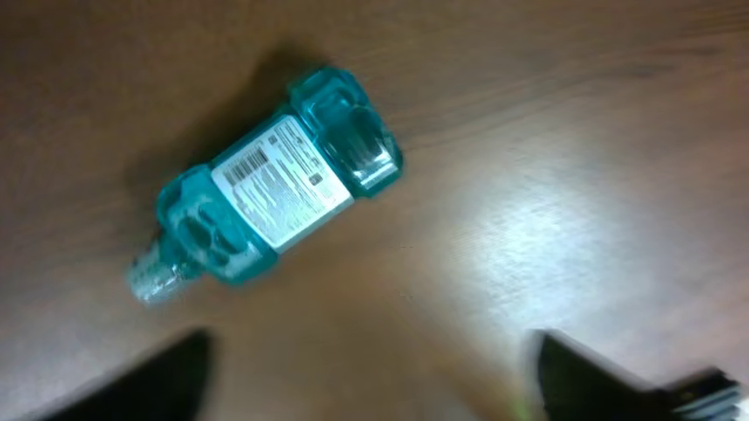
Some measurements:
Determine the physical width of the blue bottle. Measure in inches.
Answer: roughly 2.6 in
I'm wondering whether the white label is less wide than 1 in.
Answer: no
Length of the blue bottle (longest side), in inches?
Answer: roughly 6.9 in
